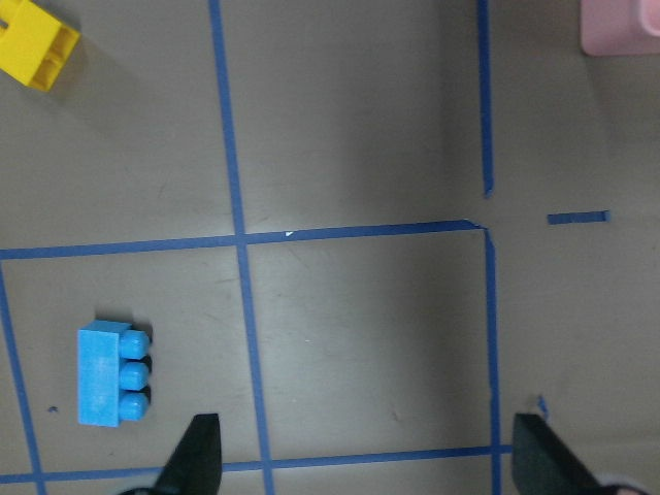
farther from lens, the spot at pixel (193, 438) or the spot at pixel (297, 56):
the spot at pixel (297, 56)
